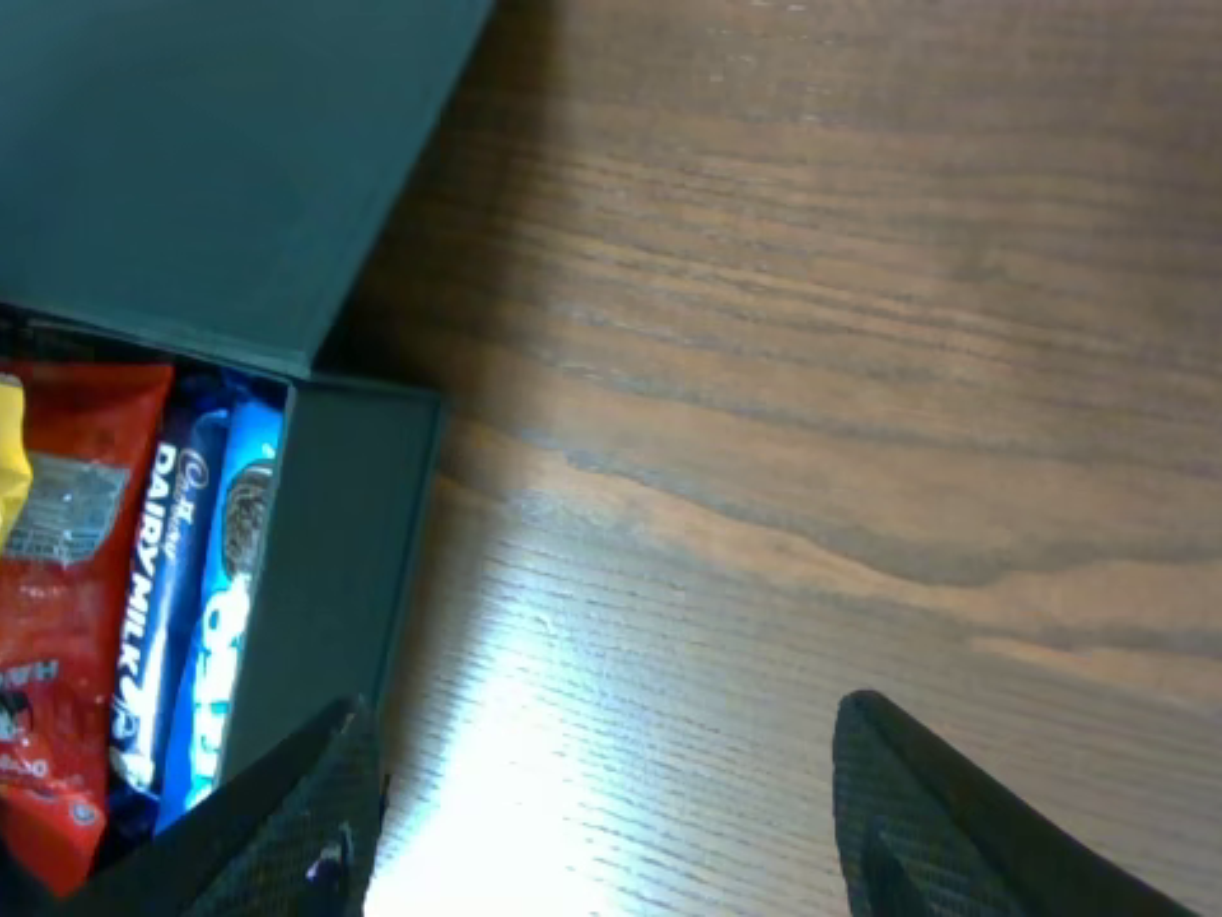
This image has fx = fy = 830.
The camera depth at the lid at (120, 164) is 21.6 cm.
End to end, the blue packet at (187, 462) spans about 14.6 cm.
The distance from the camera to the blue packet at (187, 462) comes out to 24.4 cm.
